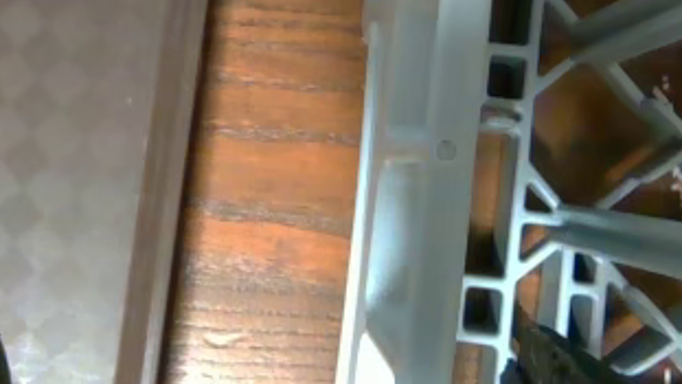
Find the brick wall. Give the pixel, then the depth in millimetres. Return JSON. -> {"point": null, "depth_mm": null}
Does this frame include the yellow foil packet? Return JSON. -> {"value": false}
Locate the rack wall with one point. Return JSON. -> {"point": [430, 181]}
